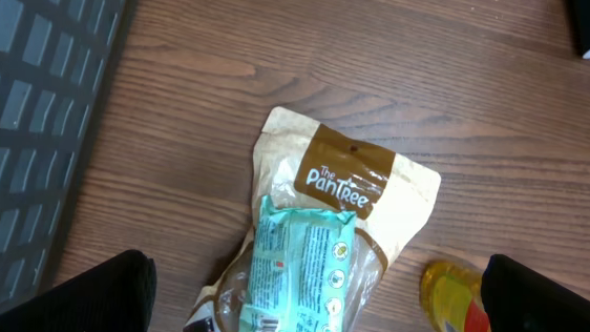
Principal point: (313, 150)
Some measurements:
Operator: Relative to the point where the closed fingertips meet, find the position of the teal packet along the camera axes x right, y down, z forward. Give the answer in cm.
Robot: -0.9, 5.7, 14.6
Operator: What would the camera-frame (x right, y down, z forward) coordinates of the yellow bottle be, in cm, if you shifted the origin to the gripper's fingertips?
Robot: 10.4, 7.6, 15.9
